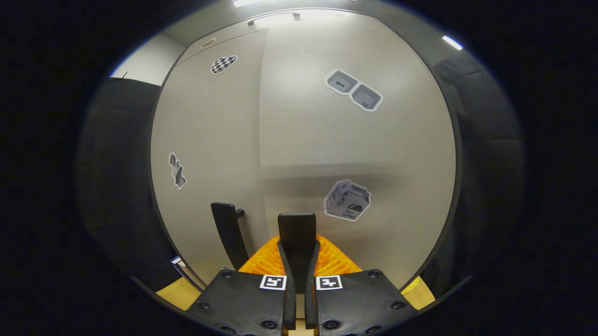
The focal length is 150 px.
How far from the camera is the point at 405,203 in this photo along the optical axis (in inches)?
4.98

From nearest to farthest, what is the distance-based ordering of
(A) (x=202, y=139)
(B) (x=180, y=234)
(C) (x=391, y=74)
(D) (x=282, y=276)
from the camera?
(D) (x=282, y=276), (C) (x=391, y=74), (A) (x=202, y=139), (B) (x=180, y=234)

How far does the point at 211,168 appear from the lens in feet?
0.527

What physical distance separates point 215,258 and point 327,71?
0.339 meters

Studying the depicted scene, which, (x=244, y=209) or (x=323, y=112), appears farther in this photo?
(x=244, y=209)

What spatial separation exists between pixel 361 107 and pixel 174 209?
316mm

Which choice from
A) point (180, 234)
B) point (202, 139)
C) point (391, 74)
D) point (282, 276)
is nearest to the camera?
point (282, 276)

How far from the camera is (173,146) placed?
17.1cm

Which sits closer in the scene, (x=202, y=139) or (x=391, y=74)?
(x=391, y=74)

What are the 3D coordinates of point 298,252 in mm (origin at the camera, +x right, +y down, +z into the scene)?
(-1, 79, 113)

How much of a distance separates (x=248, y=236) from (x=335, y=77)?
23.1cm

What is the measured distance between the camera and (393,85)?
11.6cm

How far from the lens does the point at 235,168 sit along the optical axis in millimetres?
155

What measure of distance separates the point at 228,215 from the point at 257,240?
0.191 feet

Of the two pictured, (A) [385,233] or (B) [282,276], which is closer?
(B) [282,276]

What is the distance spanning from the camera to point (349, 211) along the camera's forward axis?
0.137 m

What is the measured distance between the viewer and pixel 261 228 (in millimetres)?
159

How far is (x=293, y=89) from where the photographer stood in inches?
5.23

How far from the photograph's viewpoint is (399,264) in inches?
5.22

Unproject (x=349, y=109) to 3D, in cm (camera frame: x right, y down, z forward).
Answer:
(4.8, -6.8, 12.8)

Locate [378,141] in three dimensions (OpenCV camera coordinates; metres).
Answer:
(0.075, -0.033, 0.127)

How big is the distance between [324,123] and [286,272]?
5.49 inches

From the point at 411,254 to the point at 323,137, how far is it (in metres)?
0.208
